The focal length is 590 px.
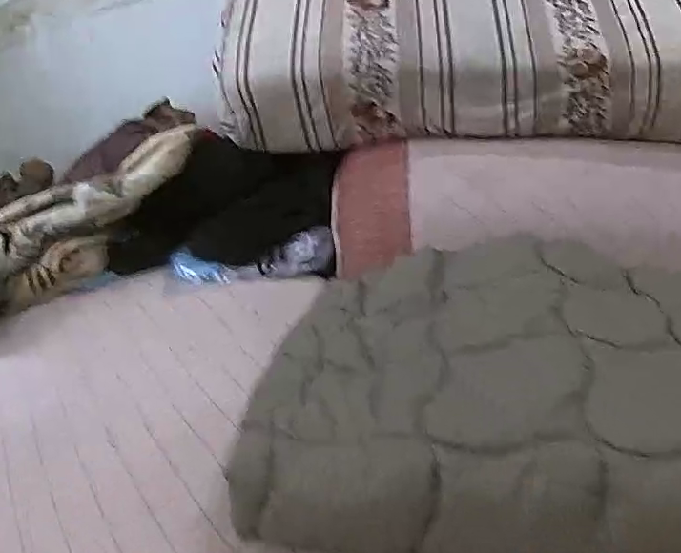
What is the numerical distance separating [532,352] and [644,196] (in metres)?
0.452

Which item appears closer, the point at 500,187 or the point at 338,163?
the point at 500,187

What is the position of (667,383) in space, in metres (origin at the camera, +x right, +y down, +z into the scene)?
(0.208, 0.059, 0.328)

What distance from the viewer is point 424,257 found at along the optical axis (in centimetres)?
52.9

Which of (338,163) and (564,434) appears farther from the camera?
(338,163)

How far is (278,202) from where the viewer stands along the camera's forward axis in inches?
33.41

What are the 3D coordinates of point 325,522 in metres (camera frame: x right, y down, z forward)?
(-0.008, 0.138, 0.312)

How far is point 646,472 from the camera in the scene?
0.936 ft

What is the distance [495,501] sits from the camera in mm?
293

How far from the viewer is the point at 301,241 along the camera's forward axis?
824 mm

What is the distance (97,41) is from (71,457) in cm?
83.1

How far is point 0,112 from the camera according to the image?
41.22 inches

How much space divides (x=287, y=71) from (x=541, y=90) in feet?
1.081

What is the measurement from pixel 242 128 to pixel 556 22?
1.498 ft

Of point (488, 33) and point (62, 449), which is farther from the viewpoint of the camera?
point (488, 33)

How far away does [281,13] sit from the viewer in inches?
31.22

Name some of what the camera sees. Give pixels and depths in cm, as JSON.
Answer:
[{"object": "striped pillow", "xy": [483, 45], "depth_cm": 71.7}, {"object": "pink bolster", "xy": [588, 207], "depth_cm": 69.7}, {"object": "olive-grey quilted puffer garment", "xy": [568, 417], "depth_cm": 31.2}]

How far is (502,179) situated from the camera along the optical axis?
0.726 m
